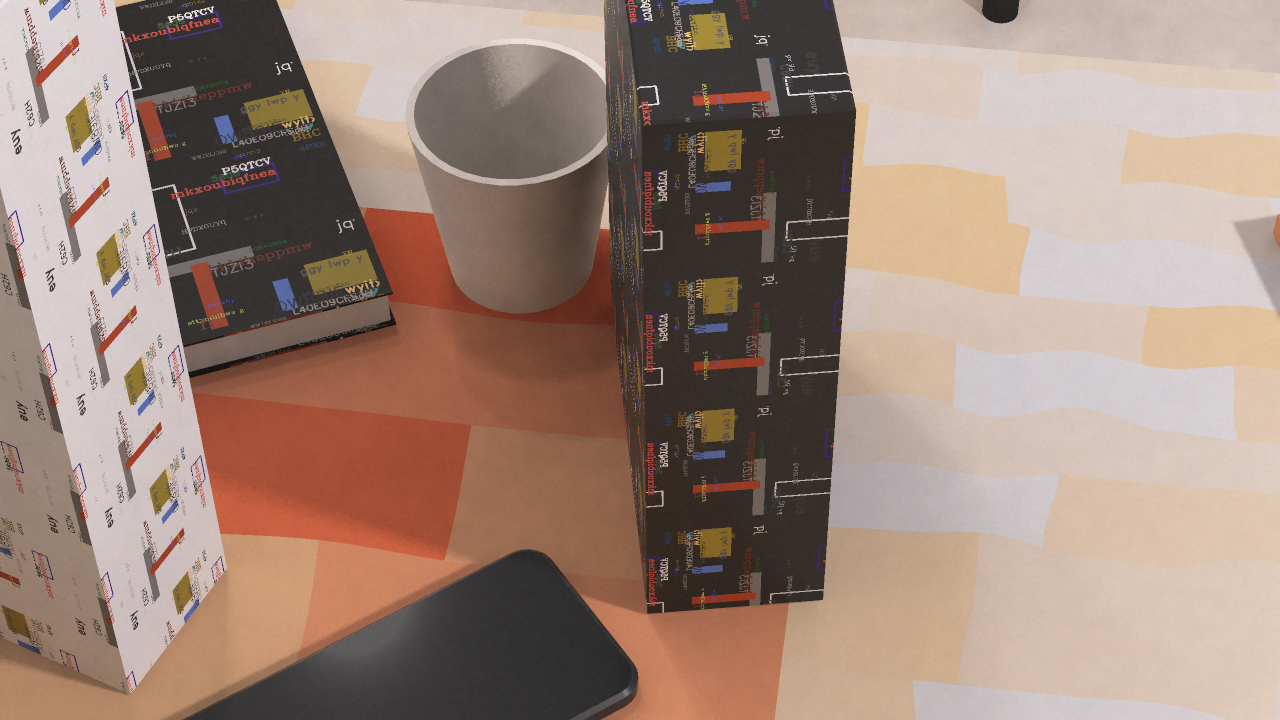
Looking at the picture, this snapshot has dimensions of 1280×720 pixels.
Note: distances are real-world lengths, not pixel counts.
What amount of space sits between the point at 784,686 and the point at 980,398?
0.143 meters

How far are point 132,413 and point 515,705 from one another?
154mm

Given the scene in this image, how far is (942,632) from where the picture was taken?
892 mm

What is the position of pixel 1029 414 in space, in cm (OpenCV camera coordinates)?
(13.7, 1.9, 95.4)

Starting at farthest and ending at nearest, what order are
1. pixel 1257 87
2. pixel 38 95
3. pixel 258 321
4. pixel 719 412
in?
pixel 1257 87 > pixel 258 321 > pixel 719 412 > pixel 38 95

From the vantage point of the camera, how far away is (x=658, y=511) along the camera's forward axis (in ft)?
2.812

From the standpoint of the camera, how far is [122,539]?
2.741 feet

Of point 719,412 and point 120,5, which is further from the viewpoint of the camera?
point 120,5

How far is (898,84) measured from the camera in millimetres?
1069

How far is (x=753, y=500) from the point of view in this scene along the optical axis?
85.7 cm

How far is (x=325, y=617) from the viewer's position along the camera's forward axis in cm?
89.8

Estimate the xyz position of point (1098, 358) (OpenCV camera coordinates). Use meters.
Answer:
(0.164, -0.001, 0.972)

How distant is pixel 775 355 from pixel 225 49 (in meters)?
0.345

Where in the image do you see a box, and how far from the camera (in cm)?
(728, 287), 78.4 cm

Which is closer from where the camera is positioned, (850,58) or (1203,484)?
(1203,484)

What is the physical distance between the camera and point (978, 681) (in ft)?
2.882

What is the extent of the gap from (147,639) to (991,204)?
35.9 centimetres

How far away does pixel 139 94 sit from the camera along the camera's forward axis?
3.423ft
